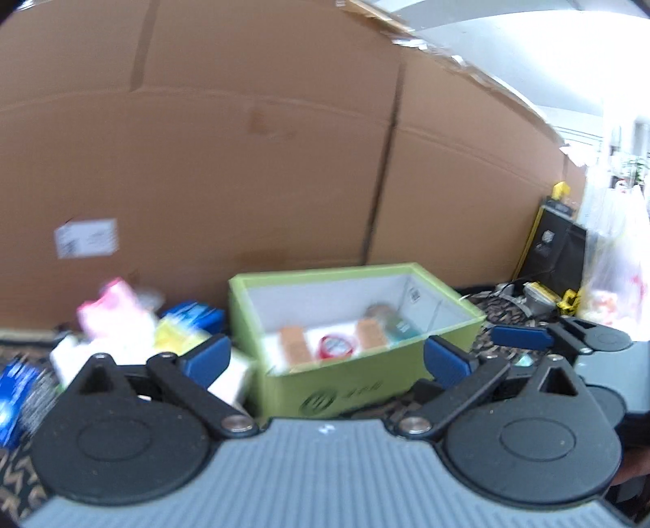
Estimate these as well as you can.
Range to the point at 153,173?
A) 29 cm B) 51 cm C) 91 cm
A) 29 cm
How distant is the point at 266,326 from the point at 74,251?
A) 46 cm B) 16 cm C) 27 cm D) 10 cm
C) 27 cm
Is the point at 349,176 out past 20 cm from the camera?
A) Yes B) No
A) Yes
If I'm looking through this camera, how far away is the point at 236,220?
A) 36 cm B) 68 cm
A) 36 cm
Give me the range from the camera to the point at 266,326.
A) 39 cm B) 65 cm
A) 39 cm
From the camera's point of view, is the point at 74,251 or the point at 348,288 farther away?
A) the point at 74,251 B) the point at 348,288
B) the point at 348,288
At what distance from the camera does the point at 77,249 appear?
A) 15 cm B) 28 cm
B) 28 cm
